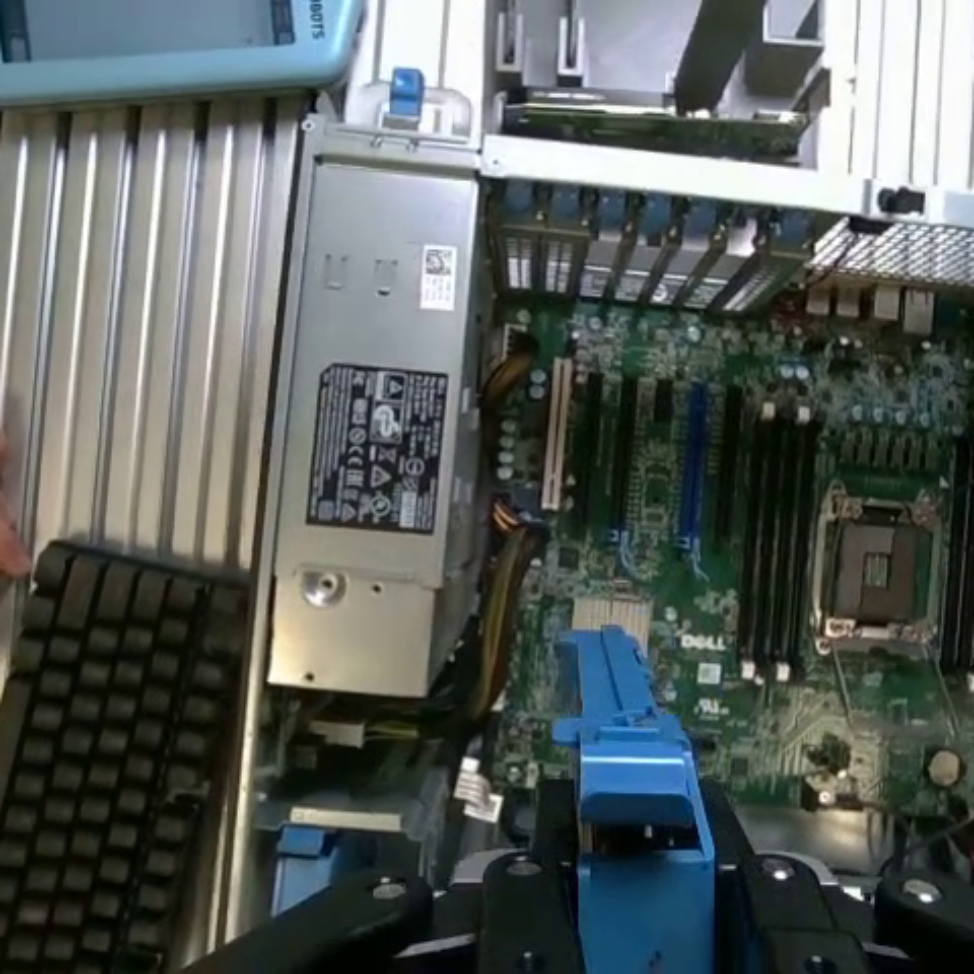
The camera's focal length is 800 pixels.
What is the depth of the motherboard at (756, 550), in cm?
47.4
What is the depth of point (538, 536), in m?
0.40
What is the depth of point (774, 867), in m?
0.10
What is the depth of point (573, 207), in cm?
34.2
